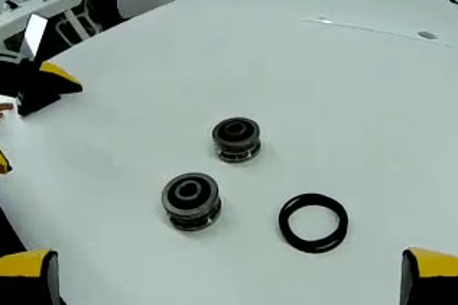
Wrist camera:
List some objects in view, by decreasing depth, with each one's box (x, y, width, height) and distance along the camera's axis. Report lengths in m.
1. dark metal pulley wheel: [212, 117, 48, 46]; 0.255 m
2. black rubber ring: [279, 194, 69, 59]; 0.208 m
3. dark metal pulley wheel: [162, 173, 59, 58]; 0.201 m

